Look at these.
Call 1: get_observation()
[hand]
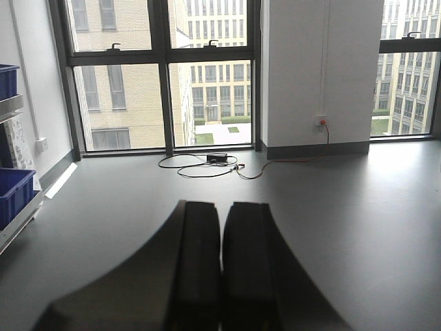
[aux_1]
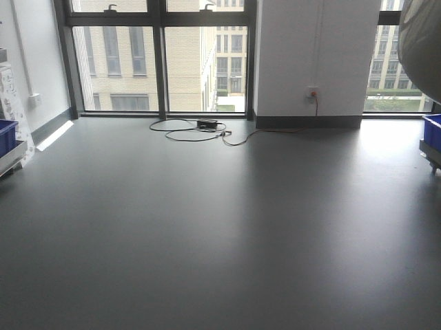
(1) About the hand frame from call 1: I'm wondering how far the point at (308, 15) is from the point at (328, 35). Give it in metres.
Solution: Just about 0.21 metres.
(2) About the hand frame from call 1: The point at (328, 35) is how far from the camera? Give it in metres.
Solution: About 2.47 metres from the camera.
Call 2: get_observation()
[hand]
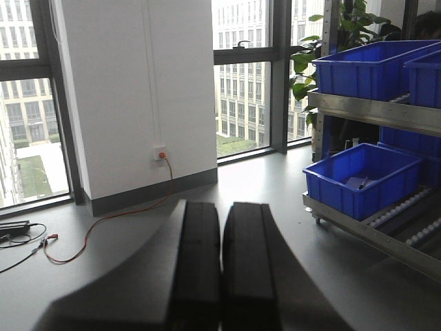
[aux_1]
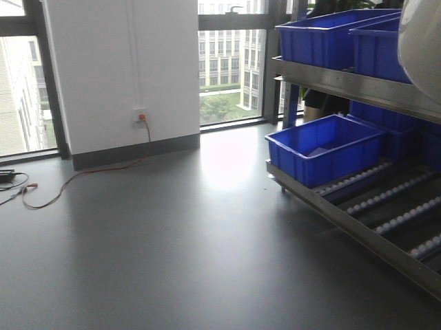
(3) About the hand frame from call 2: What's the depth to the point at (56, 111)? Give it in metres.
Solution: That's 2.03 metres.
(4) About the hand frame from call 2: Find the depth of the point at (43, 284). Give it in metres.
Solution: The depth is 1.44 metres.
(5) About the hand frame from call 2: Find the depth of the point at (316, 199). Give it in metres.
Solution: Its depth is about 1.71 metres.
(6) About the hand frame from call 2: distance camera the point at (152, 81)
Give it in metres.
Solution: Roughly 2.04 metres from the viewpoint.
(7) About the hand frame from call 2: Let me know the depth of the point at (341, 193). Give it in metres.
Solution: It's 1.56 metres away.
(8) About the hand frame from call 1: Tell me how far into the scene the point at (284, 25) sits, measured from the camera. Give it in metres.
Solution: I'd estimate 2.43 metres.
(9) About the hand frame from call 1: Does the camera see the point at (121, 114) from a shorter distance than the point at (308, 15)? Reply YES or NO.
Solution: NO
